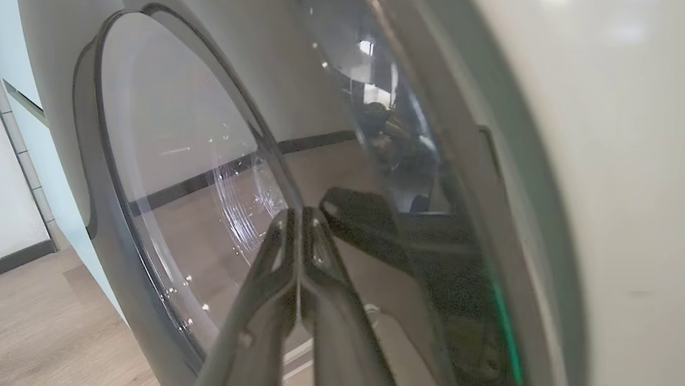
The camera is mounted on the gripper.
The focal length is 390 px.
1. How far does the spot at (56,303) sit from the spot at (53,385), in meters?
0.226
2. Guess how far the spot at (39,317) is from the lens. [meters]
0.768
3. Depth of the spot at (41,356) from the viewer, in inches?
27.1
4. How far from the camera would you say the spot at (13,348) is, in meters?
0.699
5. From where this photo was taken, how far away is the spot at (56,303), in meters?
0.805
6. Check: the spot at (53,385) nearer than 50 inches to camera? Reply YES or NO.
YES
